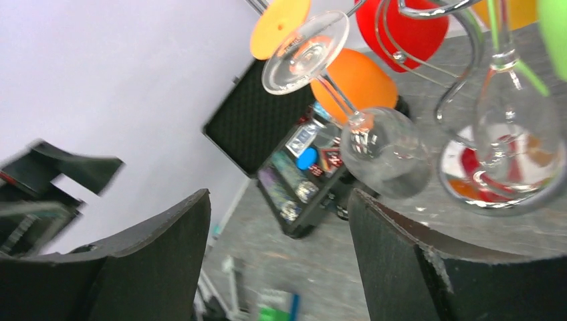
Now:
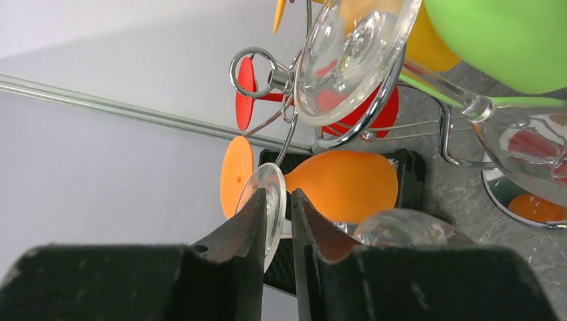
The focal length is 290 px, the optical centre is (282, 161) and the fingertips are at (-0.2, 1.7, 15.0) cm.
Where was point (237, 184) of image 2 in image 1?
[276, 31]
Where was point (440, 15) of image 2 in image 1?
out of view
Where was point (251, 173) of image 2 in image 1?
[300, 23]
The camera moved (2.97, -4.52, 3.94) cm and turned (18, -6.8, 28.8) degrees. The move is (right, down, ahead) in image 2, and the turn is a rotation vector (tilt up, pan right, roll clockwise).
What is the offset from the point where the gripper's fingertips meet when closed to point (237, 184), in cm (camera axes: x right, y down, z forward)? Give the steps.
Match in image 1: (276, 31)
Lens distortion: small
Corrected for the turn = (276, 31) rotated by (-18, 6.8, -28.8) degrees = (273, 136)
Parallax in y = 136 - 184 = -48 px
Pixels from centre = 136 - 161 = -25 px
Depth = (focal length * move down - pixels from centre * move ahead) / parallax = (290 * (-4.52) - (-25) * 3.94) / (-48) = (-1310.8 - (-98.5)) / (-48) = -1212.3 / (-48) = 25.3 cm
Right of the camera = (x - centre x) * depth / focal length = (237 - 282) * 25.3 / 290 = -3.9 cm
Down from the camera = (y - centre y) * depth / focal length = (184 - 161) * 25.3 / 290 = 2.0 cm
From the fingertips = (right, down, depth) - fingertips = (-3.9, 2.0, 25.3) - (-0.2, 1.7, 15.0) = (-3.7, 0.3, 10.3) cm
Between the fingers? no
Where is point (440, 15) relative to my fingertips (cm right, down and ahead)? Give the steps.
Match in image 1: out of view, so can't triangulate
Depth: about 17.7 cm
Right of the camera: about 9.8 cm
Down from the camera: about -9.1 cm
From the fingertips = (right, down, depth) - fingertips = (9.8, -9.1, 17.7) - (-0.2, 1.7, 15.0) = (10.0, -10.8, 2.7) cm
Between the fingers? no
